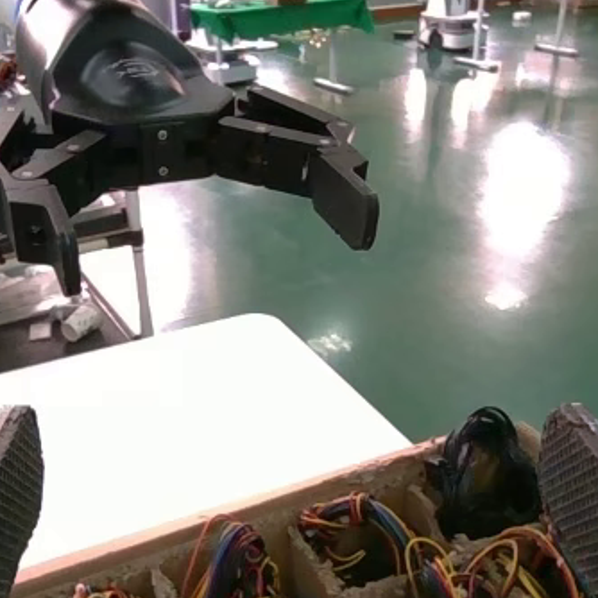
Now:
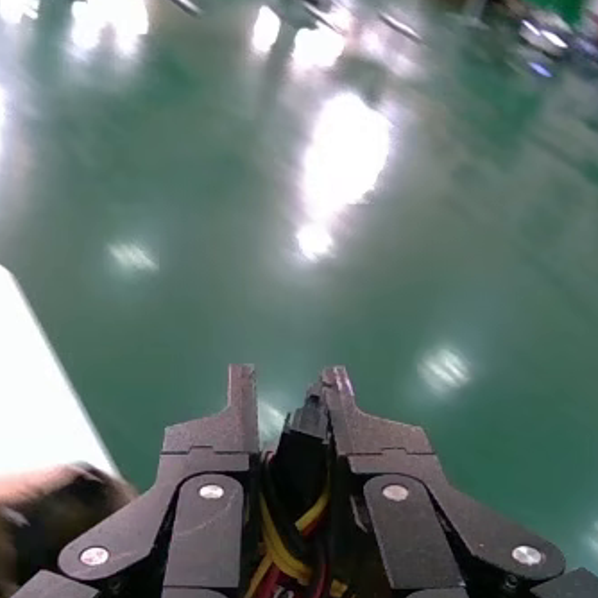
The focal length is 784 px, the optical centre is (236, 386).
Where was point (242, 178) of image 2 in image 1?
[435, 225]
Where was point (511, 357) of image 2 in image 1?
out of view
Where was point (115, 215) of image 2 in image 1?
[322, 285]
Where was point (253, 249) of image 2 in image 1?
[465, 288]
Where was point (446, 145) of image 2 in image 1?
out of view
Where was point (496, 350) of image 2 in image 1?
out of view
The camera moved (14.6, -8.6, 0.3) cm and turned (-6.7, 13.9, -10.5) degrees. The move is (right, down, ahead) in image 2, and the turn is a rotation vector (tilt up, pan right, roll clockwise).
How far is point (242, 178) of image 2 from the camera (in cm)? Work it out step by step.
In image 1: (435, 225)
Lens distortion: small
Without the rotation = (435, 225) rotated by (6.7, -13.9, 10.5) degrees = (278, 156)
Shift in x = 278 - 242 = 36 px
Pixels from centre = 278 - 236 = 42 px
Depth = (focal length · move right - pixels from centre · move ahead) / shift = (784 · 14.6 - 42 · 0.3) / 36 = (11446.4 - 12.6) / 36 = 11433.8 / 36 = 317.6 cm
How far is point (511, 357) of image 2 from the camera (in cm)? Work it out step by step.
In image 1: out of view, so can't triangulate
Depth ≈ 269.1 cm
